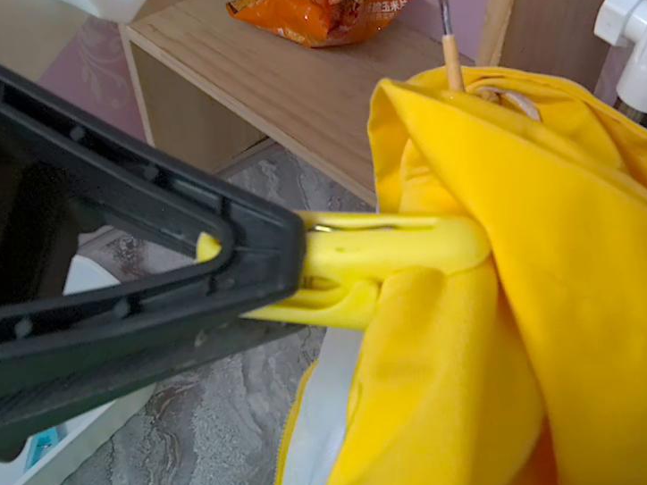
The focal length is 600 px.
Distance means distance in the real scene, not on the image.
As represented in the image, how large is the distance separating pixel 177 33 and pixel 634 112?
0.440 meters

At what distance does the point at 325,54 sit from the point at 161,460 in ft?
1.218

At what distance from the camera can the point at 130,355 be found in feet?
0.412

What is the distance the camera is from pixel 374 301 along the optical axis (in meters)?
0.113

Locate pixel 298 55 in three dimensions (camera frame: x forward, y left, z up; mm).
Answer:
(564, 19, 163)

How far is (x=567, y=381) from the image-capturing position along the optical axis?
104mm

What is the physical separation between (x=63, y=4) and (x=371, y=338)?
0.435ft

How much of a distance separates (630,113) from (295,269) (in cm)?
24.5

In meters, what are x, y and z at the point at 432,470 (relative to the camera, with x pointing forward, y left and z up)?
(0.079, -0.015, -0.028)

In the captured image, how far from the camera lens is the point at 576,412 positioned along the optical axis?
0.345 ft

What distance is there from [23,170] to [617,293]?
11.9cm

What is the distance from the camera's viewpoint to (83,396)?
0.417 ft

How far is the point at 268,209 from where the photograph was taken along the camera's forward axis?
118mm

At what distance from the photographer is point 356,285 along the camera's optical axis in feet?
0.382

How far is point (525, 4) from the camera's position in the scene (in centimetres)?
29.6

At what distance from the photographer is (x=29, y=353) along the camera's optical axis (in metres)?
0.105

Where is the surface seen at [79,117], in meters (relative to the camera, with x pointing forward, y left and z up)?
(0.121, 0.046, 0.023)
